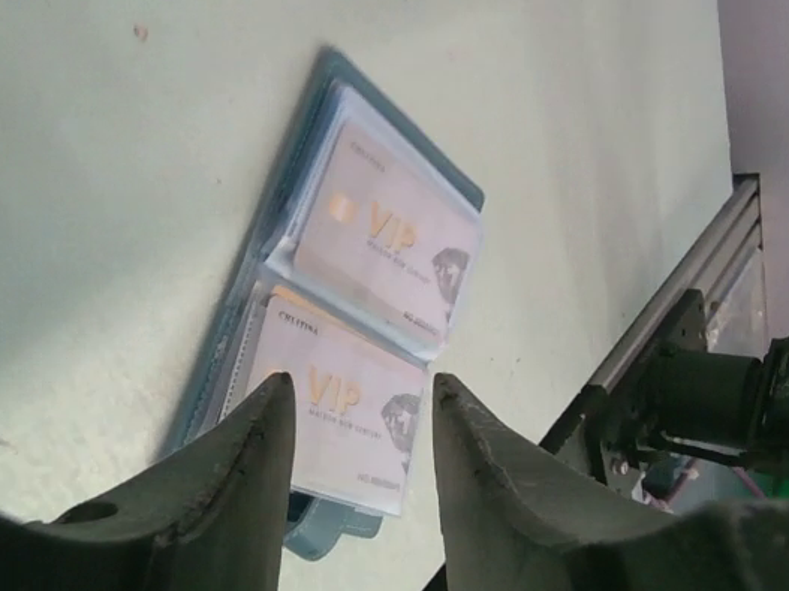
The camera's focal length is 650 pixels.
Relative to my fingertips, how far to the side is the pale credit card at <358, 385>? left by 0.2 cm
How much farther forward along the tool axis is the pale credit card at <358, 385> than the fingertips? approx. 4.7 cm
